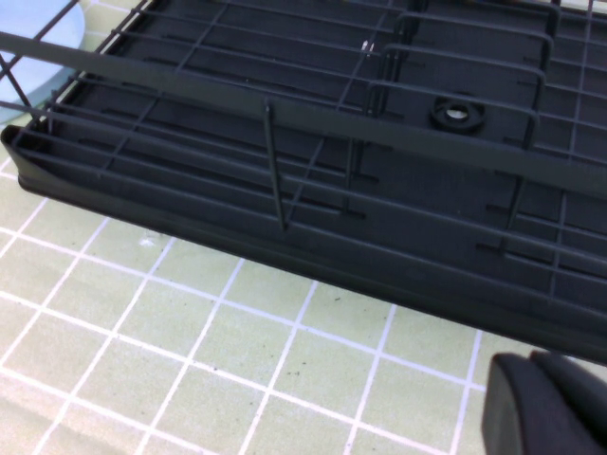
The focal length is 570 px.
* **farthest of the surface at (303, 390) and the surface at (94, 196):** The surface at (94, 196).
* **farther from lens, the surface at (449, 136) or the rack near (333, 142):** The rack near (333, 142).
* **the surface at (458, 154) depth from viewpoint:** 0.232 m.
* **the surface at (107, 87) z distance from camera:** 0.419 m.
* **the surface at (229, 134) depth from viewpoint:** 0.390 m.
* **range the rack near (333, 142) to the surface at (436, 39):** 0.132 m.
